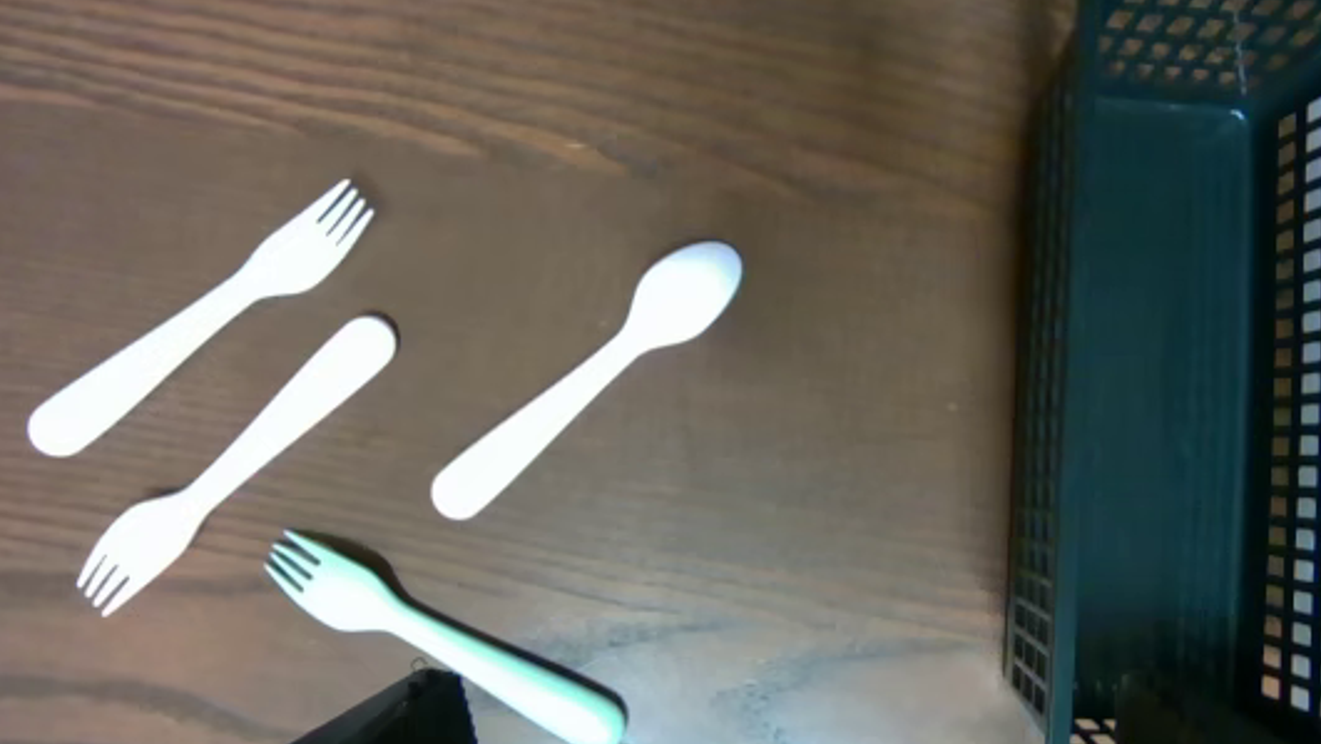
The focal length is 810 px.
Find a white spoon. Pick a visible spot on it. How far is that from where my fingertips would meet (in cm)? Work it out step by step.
Where the fingertips would meet: pixel (773, 714), depth ≈ 9.5 cm
White spoon: pixel (685, 292), depth ≈ 33.3 cm
Ahead = object depth − fingertip depth = 33.3 − 9.5 = 23.8 cm
Right of the fingertips ≈ -3.9 cm
Down from the fingertips ≈ -9.0 cm
Straight-line distance = √(ahead² + right² + down²) = √(23.8² + (-3.9)² + (-9.0)²) = 25.7 cm
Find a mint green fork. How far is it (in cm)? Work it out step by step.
Pixel: (342, 593)
Edges: (269, 555), (618, 741)
Apparent size = √((618 − 269)² + (741 − 555)²) = 395 px
Actual size ≈ 15.9 cm
Distance = focal length × actual size ÷ apparent size = 810 × 15.9 ÷ 395 = 32.6 cm
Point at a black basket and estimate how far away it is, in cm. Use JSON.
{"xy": [1227, 451], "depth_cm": 34.9}
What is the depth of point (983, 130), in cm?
35.1
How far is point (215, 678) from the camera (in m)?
0.32
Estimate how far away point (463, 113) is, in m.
0.34
